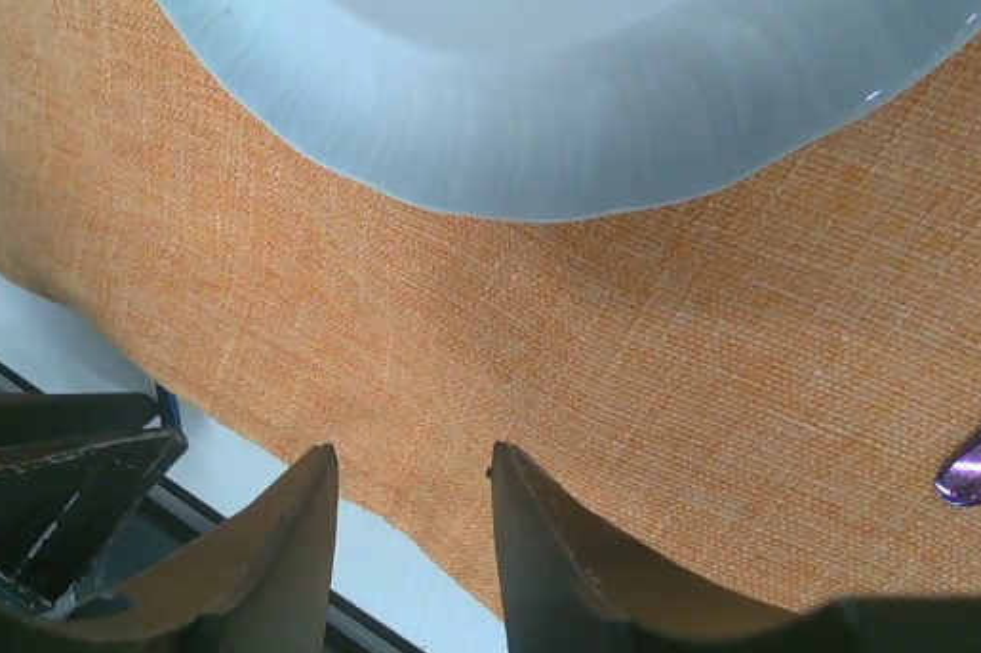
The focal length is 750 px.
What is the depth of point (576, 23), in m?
0.145
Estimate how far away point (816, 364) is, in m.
0.170
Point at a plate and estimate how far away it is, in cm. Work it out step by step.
Position in the image: (517, 63)
Edges: (204, 63), (938, 63)
Size in pixels = 938 − 204 = 734 px
Actual size ≈ 14.8 cm
Distance from the camera = focal length × actual size / size in pixels = 750 × 14.8 / 734 = 15.1 cm
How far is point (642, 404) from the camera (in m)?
0.195
